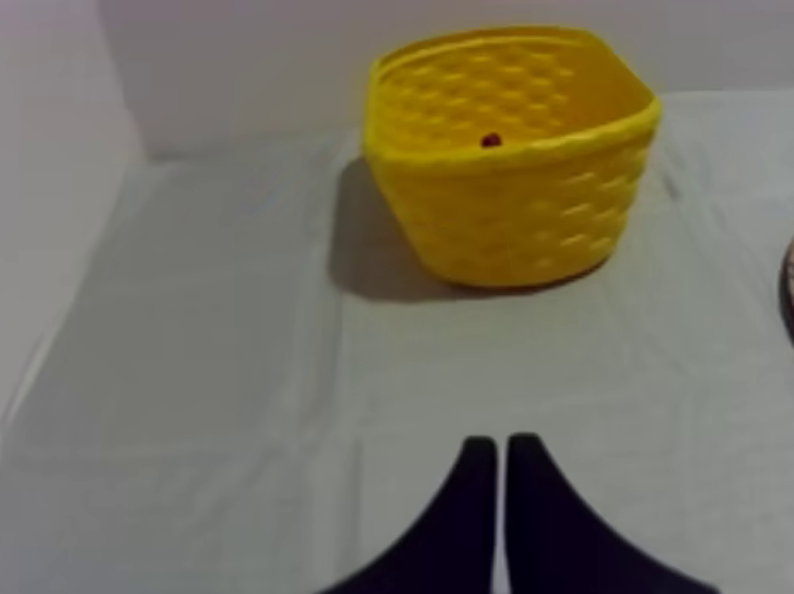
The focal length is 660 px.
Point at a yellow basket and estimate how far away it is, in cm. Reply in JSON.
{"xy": [509, 210], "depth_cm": 38.8}
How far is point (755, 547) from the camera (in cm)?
28.6
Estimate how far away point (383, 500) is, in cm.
33.0
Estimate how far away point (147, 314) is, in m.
0.469
